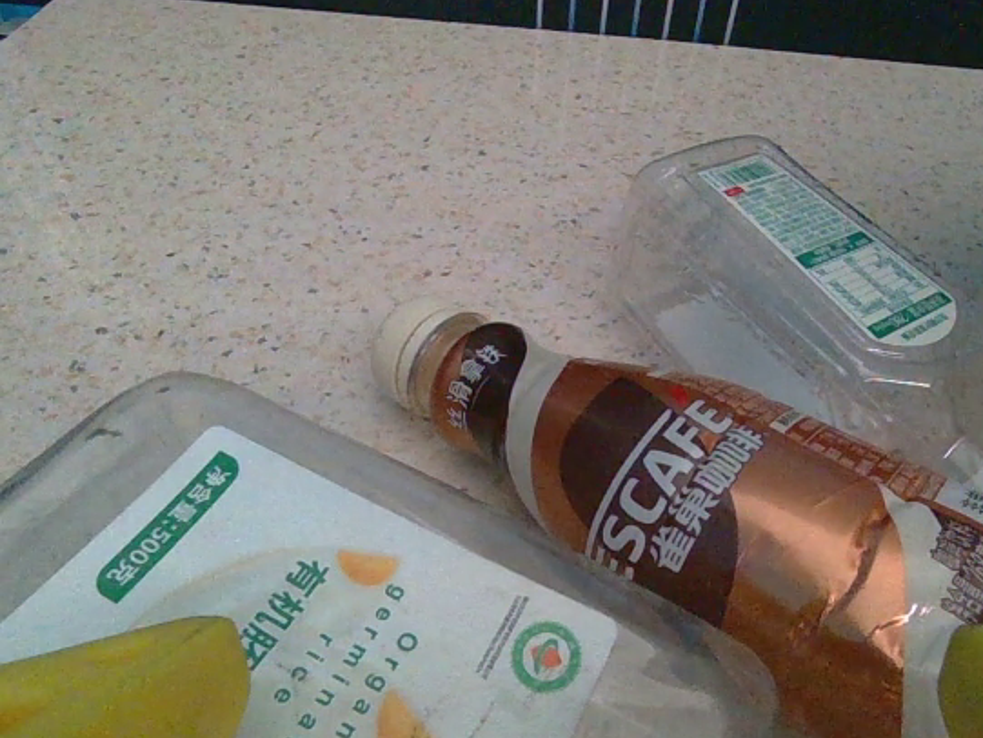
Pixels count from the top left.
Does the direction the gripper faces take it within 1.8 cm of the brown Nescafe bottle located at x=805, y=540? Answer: no
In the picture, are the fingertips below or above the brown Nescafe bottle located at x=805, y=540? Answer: below
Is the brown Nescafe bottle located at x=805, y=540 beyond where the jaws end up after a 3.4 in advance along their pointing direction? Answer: no
